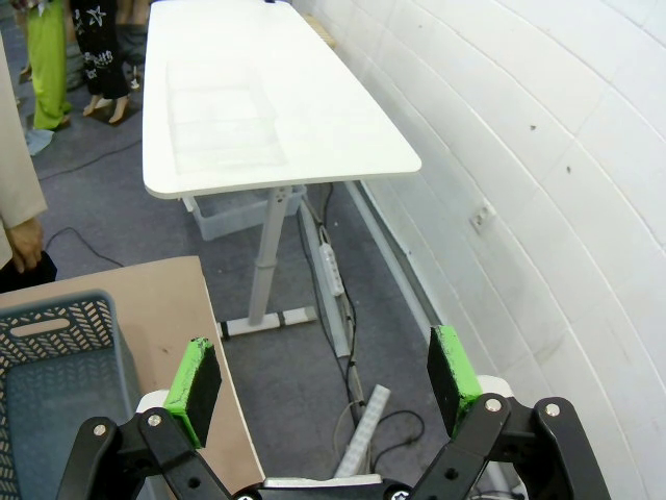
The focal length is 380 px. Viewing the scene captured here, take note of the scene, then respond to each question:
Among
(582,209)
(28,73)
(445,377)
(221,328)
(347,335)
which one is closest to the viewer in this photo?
(445,377)

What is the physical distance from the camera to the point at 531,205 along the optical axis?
3.556 ft

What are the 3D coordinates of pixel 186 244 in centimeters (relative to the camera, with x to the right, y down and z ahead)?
(-65.7, -6.9, 162.7)

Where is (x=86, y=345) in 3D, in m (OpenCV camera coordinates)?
(-0.310, 0.108, 0.403)

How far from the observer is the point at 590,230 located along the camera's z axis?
2.947ft

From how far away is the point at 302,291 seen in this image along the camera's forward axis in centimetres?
162.5

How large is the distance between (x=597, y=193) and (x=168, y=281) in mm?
1037

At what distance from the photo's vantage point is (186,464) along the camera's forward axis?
0.08 metres

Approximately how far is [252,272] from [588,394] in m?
1.37

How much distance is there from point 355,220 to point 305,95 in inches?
42.31

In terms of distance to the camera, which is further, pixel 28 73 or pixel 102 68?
pixel 28 73

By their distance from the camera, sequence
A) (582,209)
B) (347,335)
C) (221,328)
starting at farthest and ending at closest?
(347,335)
(221,328)
(582,209)

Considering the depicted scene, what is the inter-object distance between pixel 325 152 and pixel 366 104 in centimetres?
26.2

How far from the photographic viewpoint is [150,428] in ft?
0.29

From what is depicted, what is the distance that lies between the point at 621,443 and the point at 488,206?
92.0 centimetres

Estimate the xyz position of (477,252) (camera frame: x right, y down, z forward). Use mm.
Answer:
(533, -27, 1351)

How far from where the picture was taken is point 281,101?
2.825ft

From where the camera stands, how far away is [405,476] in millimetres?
1242

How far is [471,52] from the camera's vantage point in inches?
45.38

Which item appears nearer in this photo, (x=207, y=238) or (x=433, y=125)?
(x=433, y=125)

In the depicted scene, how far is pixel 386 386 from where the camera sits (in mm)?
1449

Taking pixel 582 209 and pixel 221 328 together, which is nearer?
pixel 582 209

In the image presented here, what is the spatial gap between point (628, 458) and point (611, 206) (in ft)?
2.48
